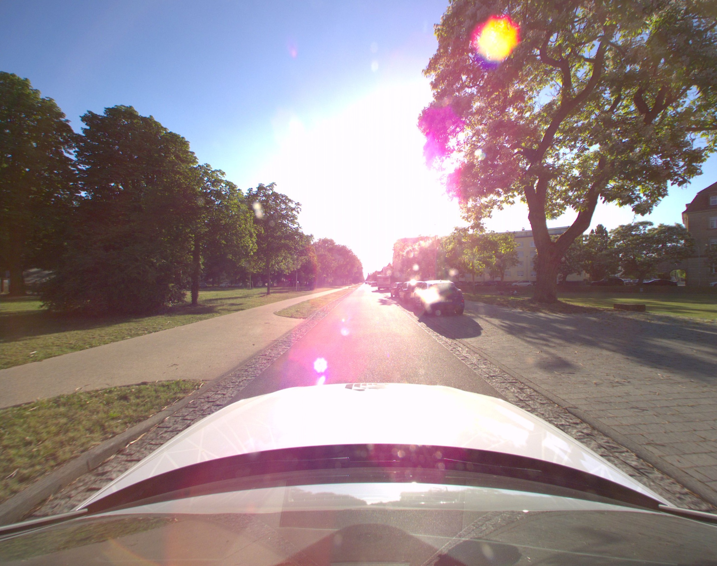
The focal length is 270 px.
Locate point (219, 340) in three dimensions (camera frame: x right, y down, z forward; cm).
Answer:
(-377, 153, 700)

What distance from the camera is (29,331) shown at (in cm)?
684

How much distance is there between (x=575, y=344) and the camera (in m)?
5.95

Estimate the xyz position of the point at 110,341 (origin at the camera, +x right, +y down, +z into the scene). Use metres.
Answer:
(-6.22, 1.45, 6.59)

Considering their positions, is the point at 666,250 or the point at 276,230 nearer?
the point at 276,230

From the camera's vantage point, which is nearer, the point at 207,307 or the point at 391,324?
the point at 391,324

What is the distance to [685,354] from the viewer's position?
4.89m

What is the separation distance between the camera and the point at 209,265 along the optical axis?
174ft

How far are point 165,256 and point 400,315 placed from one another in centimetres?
984

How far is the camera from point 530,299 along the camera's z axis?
13902 millimetres

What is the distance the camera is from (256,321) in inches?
404

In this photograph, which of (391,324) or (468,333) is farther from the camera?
(391,324)

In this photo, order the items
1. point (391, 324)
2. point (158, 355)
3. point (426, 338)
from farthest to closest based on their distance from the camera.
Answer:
1. point (391, 324)
2. point (426, 338)
3. point (158, 355)

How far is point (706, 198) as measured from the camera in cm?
4989

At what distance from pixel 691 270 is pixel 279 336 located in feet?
255

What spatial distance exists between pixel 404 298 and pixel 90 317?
604 inches

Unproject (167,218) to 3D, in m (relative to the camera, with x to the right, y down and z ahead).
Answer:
(-8.27, -2.61, 11.31)

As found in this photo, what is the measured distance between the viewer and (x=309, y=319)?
11.3 meters

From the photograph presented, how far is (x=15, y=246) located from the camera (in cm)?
2275

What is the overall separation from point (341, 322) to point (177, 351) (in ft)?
17.4

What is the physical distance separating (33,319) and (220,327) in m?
5.97

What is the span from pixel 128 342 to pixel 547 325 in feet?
37.7

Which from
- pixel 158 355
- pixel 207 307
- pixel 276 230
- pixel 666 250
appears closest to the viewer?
pixel 158 355
